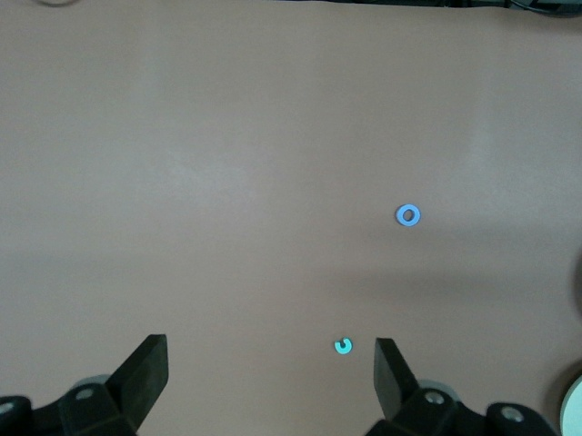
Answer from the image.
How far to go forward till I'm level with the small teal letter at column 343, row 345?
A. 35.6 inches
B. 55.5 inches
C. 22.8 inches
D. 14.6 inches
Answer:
D.
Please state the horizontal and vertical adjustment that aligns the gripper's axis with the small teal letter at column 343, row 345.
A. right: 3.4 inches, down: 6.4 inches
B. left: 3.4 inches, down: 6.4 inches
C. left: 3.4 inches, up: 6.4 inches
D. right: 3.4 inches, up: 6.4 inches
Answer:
A.
